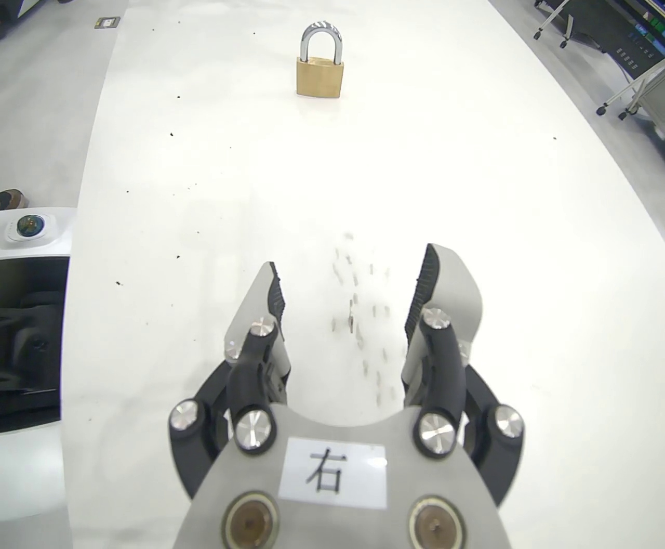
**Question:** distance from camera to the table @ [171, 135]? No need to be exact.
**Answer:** 8 in

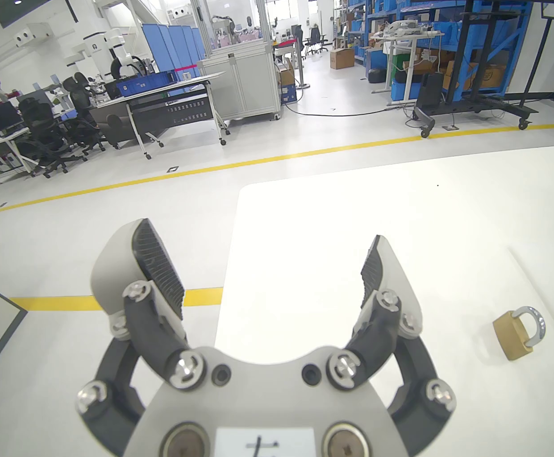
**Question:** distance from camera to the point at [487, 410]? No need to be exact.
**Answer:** 7 in

